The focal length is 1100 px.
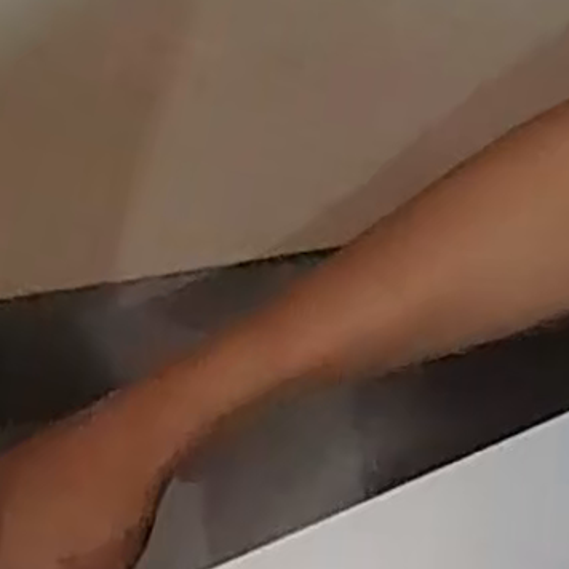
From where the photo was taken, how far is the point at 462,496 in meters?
0.395

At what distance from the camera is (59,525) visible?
40.3 cm

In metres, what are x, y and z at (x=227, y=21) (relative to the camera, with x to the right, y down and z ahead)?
(-0.028, -0.132, 0.560)

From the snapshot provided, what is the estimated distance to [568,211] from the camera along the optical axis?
0.399m

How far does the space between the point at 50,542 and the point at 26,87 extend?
0.250m

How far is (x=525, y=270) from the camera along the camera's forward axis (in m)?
0.407

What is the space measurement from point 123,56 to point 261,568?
289 millimetres

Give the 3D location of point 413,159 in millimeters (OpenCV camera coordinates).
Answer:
(60, -58, 509)

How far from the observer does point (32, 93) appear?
1.831 feet

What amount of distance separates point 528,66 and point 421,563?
264 millimetres

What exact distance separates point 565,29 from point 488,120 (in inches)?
2.46

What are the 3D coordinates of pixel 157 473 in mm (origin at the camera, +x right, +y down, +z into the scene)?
(-46, 70, 409)

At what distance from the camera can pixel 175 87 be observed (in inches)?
22.16

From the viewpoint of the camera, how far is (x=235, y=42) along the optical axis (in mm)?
562

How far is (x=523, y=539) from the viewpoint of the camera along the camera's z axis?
0.397 m

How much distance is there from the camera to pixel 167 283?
0.504m
